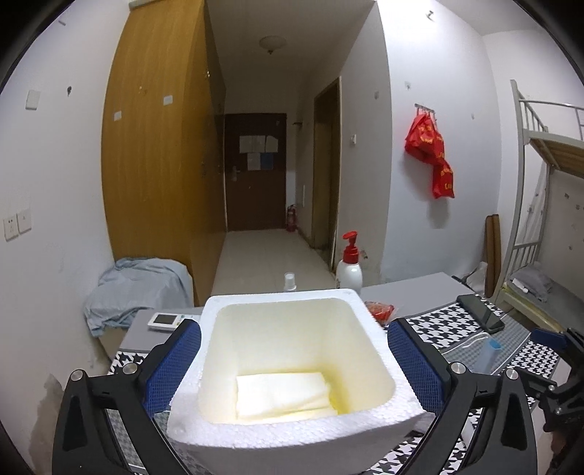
**Distance of the folded white cloth at pixel (281,396) relative to the white foam box at pixel (292,428), in cm? Reply in plain English.**
Roughly 16.0 centimeters.

**What's the distance to the white foam box at pixel (292,428) from the camera position, in cm? Reply in plain English.**
Its depth is about 10.4 centimeters.

**Verify: the folded white cloth at pixel (281,396) has smaller depth from the camera than the surface at (253,206).**
Yes.

**How far from the camera would you say the surface at (449,352) is, in cm? Reply in plain English.**
About 32.9 centimeters.

**How far is the surface at (271,190) beyond the surface at (140,130) as seen from the camera, in cm? Reply in plain English.**
Depth difference is 280.0 centimeters.

